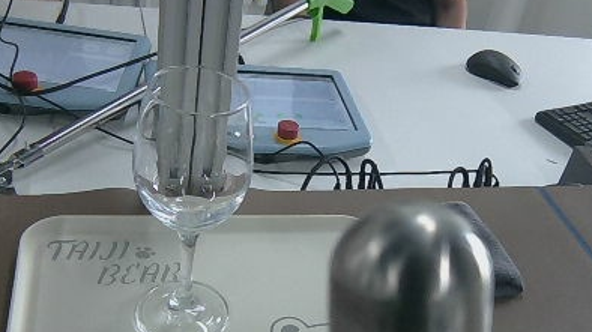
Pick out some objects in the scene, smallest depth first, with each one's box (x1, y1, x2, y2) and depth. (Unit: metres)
1. gray folded cloth: [443, 201, 523, 299], 0.637 m
2. black computer mouse: [466, 50, 521, 87], 1.278 m

